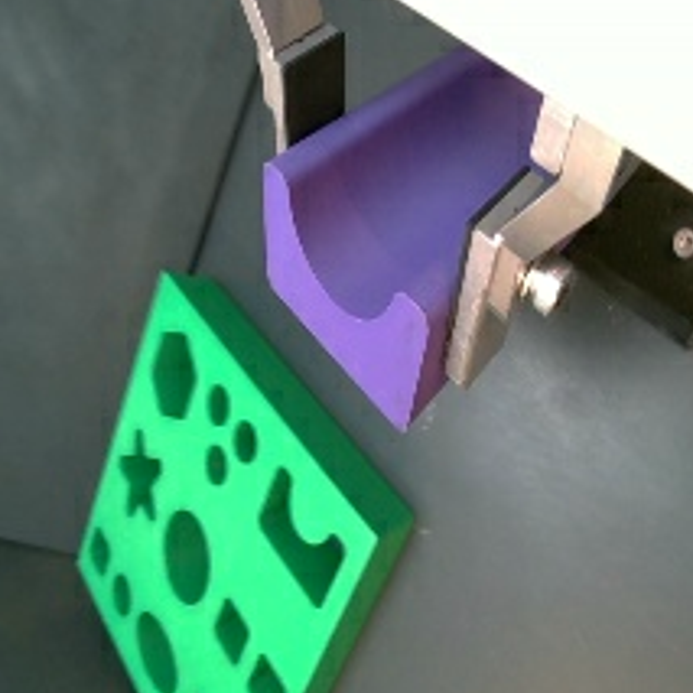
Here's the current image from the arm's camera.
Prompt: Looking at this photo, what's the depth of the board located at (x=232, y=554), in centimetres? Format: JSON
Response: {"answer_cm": 34.6}

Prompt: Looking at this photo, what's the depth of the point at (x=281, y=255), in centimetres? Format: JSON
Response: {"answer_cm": 15.9}

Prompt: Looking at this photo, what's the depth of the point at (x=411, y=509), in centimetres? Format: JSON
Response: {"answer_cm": 32.6}

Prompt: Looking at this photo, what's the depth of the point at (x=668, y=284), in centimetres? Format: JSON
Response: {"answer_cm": 24.3}

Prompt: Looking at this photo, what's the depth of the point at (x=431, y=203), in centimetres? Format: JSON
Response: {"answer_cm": 16.8}

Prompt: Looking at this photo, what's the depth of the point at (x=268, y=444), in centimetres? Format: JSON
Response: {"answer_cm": 33.0}

